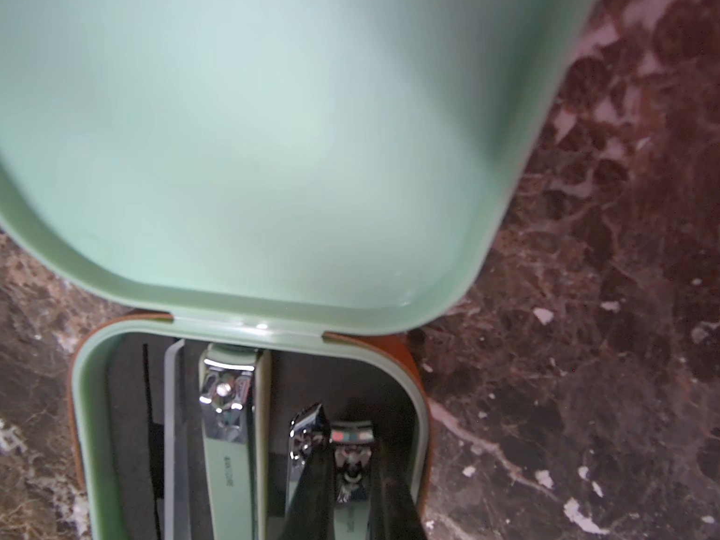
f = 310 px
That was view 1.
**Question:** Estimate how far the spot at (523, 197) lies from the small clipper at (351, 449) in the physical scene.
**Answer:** About 86 mm.

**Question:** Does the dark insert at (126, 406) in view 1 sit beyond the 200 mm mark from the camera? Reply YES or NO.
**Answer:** NO.

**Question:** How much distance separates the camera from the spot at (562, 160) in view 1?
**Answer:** I'd estimate 93 mm.

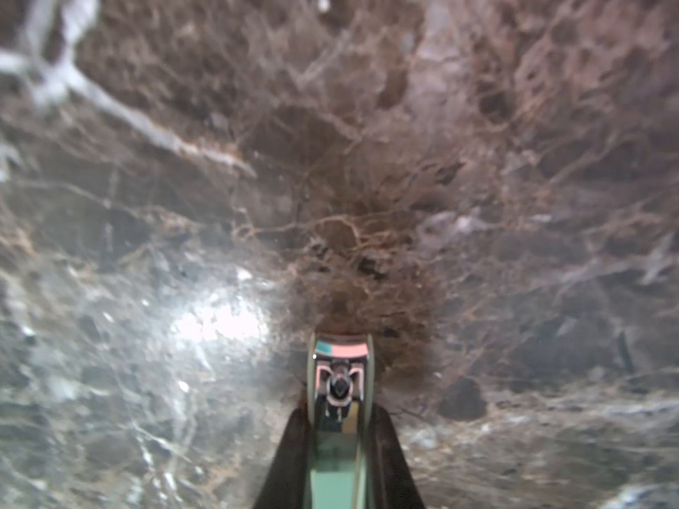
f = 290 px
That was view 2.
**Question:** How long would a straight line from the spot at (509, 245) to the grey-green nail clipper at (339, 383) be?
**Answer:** It's about 60 mm.

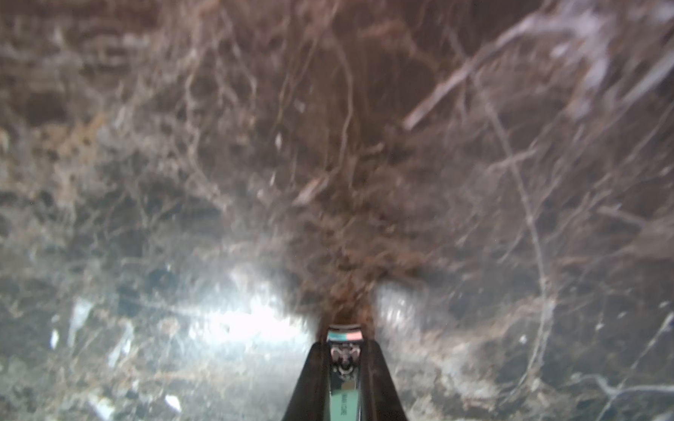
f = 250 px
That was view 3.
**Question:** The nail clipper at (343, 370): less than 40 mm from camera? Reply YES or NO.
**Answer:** NO.

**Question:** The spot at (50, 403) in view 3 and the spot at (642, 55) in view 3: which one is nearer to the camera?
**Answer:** I'd say the spot at (642, 55) in view 3.

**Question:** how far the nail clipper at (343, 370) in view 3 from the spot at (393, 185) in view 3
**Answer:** Somewhere around 65 mm.

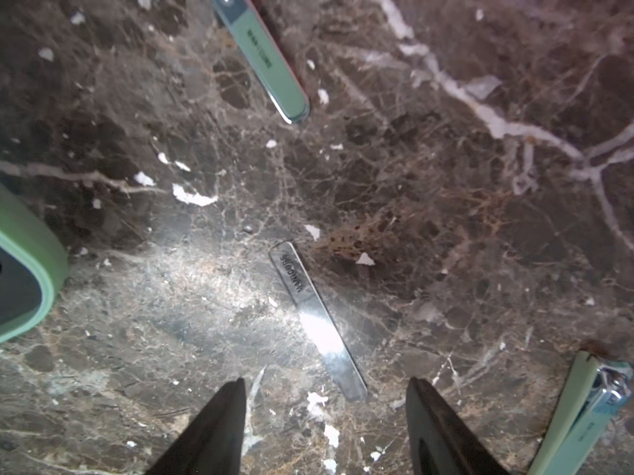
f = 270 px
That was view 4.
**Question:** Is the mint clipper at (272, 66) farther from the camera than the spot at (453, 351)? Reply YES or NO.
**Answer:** NO.

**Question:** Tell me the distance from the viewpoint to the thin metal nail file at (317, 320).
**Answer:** Its depth is about 137 mm.

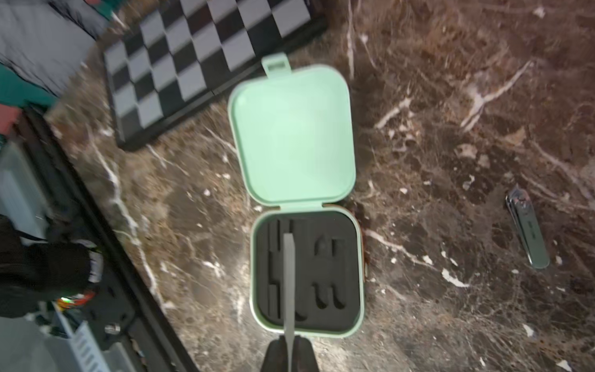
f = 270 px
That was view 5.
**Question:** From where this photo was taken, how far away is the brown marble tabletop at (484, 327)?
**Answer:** The camera is 214 mm from the brown marble tabletop at (484, 327).

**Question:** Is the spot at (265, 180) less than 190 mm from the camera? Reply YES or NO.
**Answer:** NO.

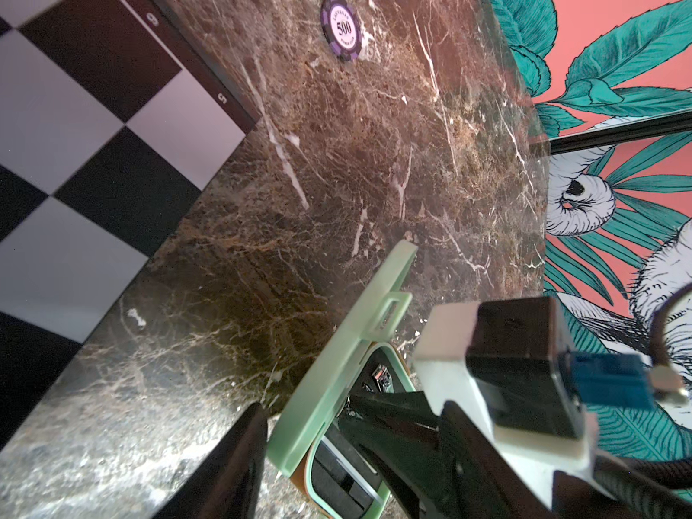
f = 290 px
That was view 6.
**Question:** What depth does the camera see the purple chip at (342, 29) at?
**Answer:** Its depth is about 210 mm.

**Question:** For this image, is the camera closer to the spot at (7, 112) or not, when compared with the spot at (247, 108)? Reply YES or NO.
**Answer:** YES.

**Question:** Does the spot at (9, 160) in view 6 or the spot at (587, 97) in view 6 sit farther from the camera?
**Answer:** The spot at (587, 97) in view 6 is further away.

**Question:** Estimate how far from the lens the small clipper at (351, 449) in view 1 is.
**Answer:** Roughly 92 mm from the viewpoint.

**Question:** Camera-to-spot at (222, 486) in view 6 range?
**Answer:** I'd estimate 65 mm.

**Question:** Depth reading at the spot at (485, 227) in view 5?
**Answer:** I'd estimate 226 mm.

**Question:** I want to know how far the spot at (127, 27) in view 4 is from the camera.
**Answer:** Looks like 114 mm.

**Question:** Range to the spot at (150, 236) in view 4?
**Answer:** It's 131 mm away.

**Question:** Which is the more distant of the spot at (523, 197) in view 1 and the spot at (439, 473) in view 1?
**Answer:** The spot at (439, 473) in view 1 is deeper.

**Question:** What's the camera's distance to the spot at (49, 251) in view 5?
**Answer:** Close to 274 mm.

